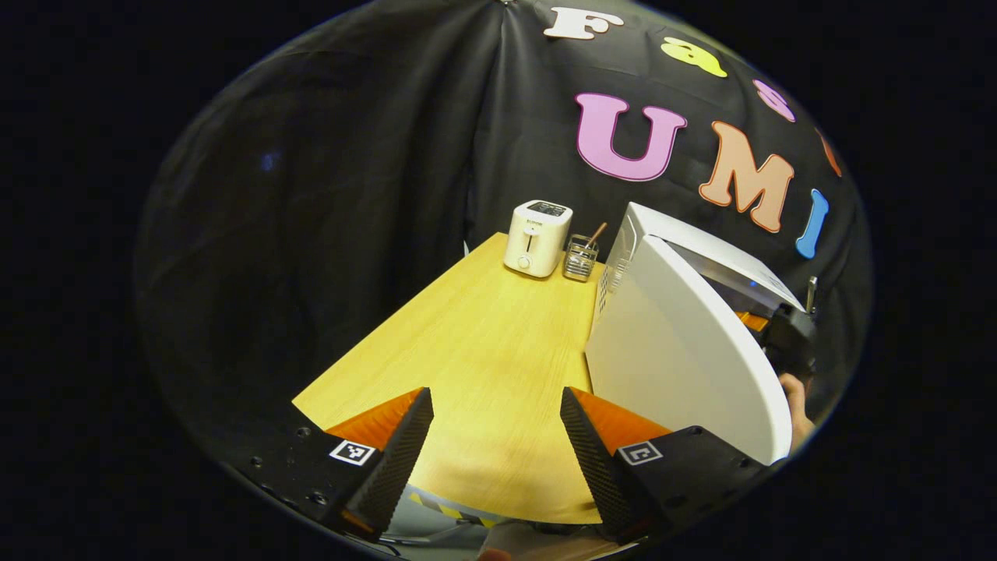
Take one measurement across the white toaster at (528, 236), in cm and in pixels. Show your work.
True size ~ 12.8 cm
Edge pixels: (508, 231), (563, 245)
Apparent size = sqrt((563 - 508)**2 + (245 - 231)**2) = 57 px
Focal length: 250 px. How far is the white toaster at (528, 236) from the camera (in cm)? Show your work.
Distance from the camera = focal length * true size / apparent size = 250 * 12.8 / 57 = 56.1 cm
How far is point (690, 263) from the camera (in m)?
0.253
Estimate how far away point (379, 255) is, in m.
0.528
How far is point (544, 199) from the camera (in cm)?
72.5
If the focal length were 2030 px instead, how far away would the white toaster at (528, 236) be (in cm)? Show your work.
Distance from the camera = focal length * true size / apparent size = 2030 * 12.8 / 57 = 455.9 cm
